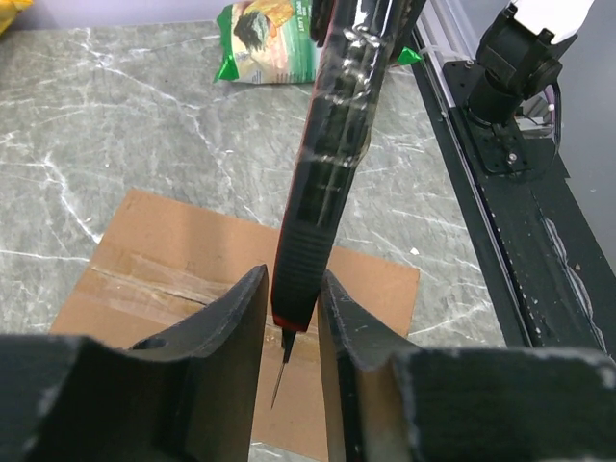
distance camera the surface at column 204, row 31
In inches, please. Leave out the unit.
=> 23.0
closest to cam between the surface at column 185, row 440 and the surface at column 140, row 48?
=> surface at column 185, row 440
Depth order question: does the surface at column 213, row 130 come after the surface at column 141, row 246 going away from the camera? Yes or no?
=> yes
